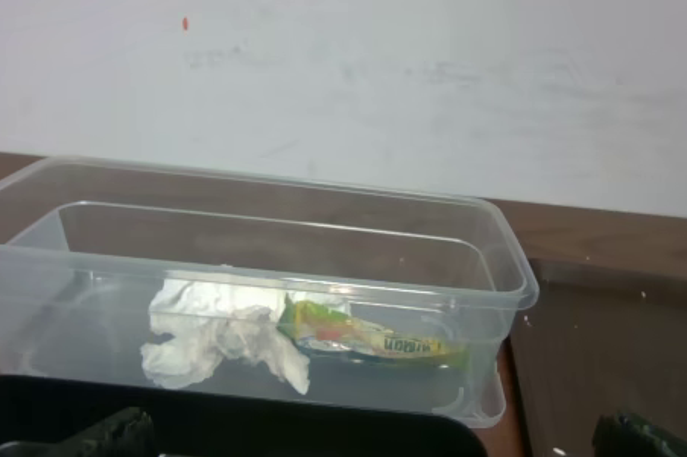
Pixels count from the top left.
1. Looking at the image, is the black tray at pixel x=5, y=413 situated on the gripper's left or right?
Hmm, left.
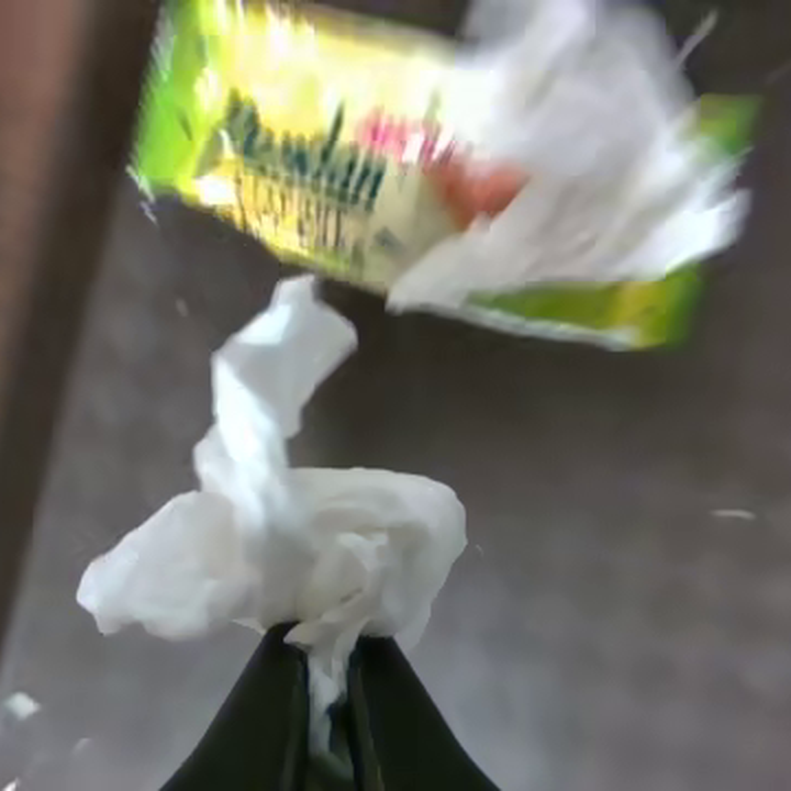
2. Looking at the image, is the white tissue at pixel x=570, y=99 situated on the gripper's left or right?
Hmm, right.
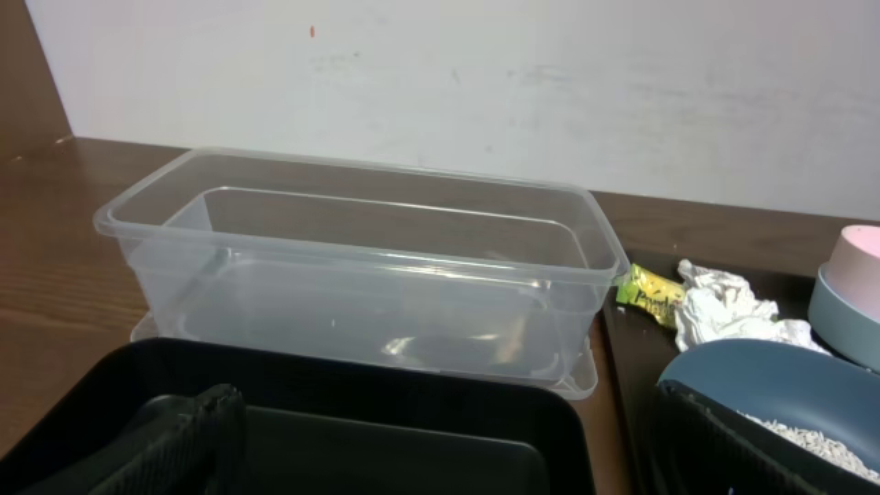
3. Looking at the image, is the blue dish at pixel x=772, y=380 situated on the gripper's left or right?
Hmm, right.
